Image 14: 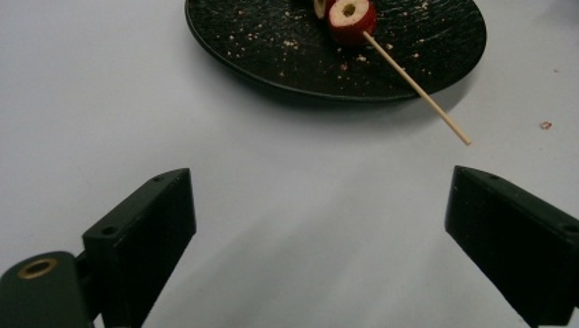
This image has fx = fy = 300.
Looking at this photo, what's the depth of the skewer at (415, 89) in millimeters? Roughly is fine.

157

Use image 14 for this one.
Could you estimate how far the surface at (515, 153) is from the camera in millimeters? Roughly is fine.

168

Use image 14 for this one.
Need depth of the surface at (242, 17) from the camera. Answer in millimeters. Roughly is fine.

207

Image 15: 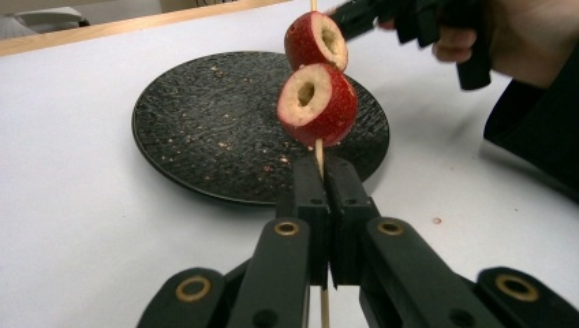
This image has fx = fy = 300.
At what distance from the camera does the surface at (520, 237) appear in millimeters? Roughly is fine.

210

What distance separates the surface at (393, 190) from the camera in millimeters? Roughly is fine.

231

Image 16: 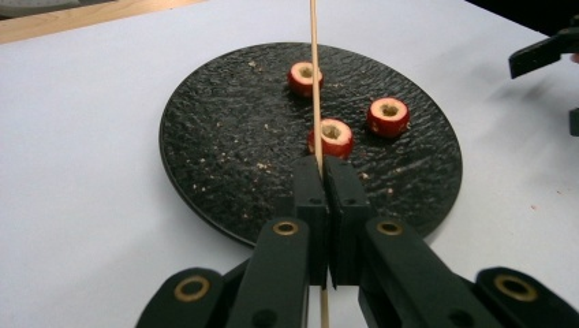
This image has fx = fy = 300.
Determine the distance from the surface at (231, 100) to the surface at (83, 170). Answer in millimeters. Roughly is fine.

110

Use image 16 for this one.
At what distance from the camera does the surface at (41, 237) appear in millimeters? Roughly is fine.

163

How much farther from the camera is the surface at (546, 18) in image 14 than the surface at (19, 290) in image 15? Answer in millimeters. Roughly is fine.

104

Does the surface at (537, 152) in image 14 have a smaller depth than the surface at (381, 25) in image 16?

Yes

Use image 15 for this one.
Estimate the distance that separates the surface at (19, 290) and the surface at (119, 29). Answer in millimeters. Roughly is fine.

382

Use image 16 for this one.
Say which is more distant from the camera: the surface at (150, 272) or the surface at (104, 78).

surface at (104, 78)

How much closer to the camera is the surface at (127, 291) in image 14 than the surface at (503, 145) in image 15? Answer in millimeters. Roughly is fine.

197

